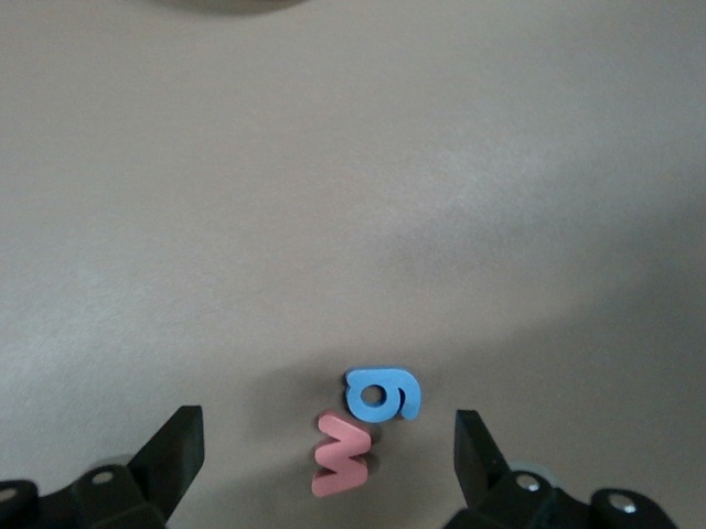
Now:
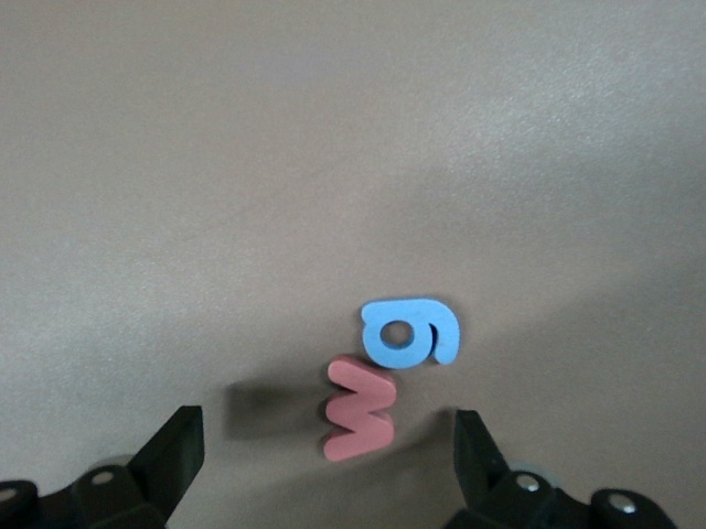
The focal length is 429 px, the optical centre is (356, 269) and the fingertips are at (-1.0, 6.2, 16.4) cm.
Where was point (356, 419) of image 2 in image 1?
[338, 462]
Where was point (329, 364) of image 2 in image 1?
[318, 416]
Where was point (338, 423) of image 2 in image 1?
[324, 465]
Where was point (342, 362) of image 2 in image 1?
[329, 415]
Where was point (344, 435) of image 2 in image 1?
[328, 475]
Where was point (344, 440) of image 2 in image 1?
[328, 479]
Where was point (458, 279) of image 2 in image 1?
[421, 350]
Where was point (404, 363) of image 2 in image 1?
[378, 418]
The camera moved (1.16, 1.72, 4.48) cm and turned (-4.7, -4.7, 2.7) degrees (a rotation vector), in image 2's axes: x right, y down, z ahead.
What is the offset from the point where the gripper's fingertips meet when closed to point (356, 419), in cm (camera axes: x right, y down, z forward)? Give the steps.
Match in image 1: (338, 462)
Lens distortion: small
Corrected for the turn = (338, 462) rotated by (4.7, 4.7, -2.7) degrees = (381, 421)
Parallax in x = 381 - 356 = 25 px
Pixels from centre = 381 - 356 = 25 px
Depth = (focal length * move right - pixels from centre * move ahead) / parallax = (429 * 1.16 - 25 * 4.48) / 25 = (497.64 - 112) / 25 = 385.64 / 25 = 15.4 cm
Right of the camera = (x - centre x) * depth / focal length = (356 - 356) * 15.4 / 429 = 0.0 cm
Down from the camera = (y - centre y) * depth / focal length = (419 - 269) * 15.4 / 429 = 5.4 cm
From the fingertips = (right, down, depth) - fingertips = (0.0, 5.4, 15.4) - (-1.0, 6.2, 16.4) = (1.0, -0.8, -1.0) cm
If I closed now, would that point be between the fingertips? yes
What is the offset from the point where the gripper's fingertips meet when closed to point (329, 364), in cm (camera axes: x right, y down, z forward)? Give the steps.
Match in image 1: (318, 416)
Lens distortion: small
Corrected for the turn = (318, 416) rotated by (4.7, 4.7, -2.7) degrees = (360, 378)
Parallax in x = 360 - 329 = 31 px
Pixels from centre = 360 - 356 = 4 px
Depth = (focal length * move right - pixels from centre * move ahead) / parallax = (429 * 1.16 - 4 * 4.48) / 31 = (497.64 - 17.92) / 31 = 479.72 / 31 = 15.5 cm
Right of the camera = (x - centre x) * depth / focal length = (329 - 356) * 15.5 / 429 = -1.0 cm
Down from the camera = (y - centre y) * depth / focal length = (364 - 269) * 15.5 / 429 = 3.4 cm
From the fingertips = (right, down, depth) - fingertips = (-1.0, 3.4, 15.5) - (-1.0, 6.2, 16.4) = (0.0, -2.8, -0.9) cm
If I closed now, would that point be between the fingertips? no
